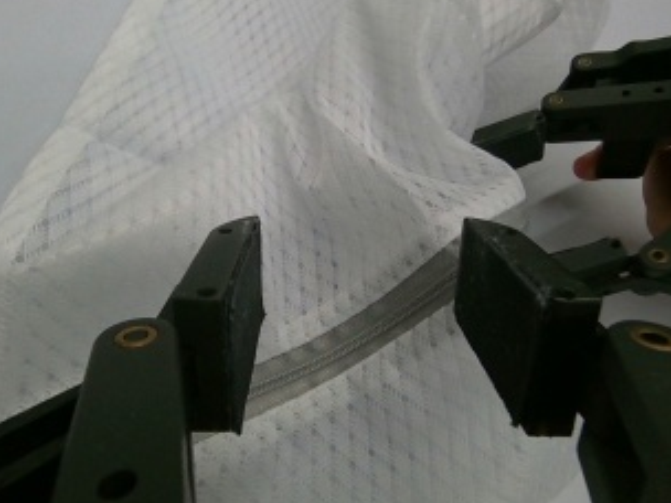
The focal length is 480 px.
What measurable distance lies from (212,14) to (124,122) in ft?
0.236

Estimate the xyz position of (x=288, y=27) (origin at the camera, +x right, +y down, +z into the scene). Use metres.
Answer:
(-0.022, -0.104, 0.220)

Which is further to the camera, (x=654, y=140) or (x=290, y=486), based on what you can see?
(x=654, y=140)

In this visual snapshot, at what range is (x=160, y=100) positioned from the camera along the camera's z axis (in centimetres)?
17.5

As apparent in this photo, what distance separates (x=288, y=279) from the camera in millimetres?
152

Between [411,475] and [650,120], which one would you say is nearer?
[411,475]

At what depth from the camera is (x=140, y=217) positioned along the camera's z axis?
15.1cm

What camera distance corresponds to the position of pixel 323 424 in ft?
0.412

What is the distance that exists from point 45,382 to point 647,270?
0.594 feet

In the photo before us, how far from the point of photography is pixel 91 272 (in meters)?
0.138

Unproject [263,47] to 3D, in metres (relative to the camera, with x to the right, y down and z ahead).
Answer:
(-0.032, -0.090, 0.210)

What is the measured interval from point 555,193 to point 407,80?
0.132 meters

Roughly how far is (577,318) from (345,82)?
0.127 m

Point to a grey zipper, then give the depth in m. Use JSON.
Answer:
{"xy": [343, 340], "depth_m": 0.129}

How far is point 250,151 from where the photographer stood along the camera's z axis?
179 millimetres

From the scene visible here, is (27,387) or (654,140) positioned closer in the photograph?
(27,387)

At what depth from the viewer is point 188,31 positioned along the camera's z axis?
0.195 m

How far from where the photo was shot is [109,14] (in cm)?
18.6
